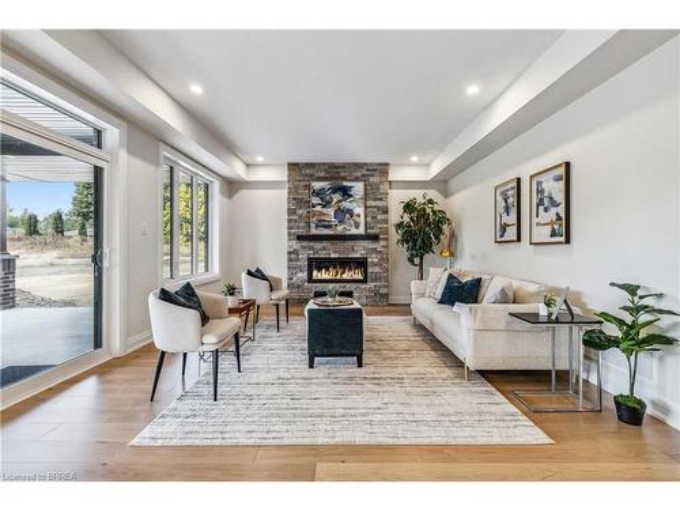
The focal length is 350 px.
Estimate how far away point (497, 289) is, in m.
3.56
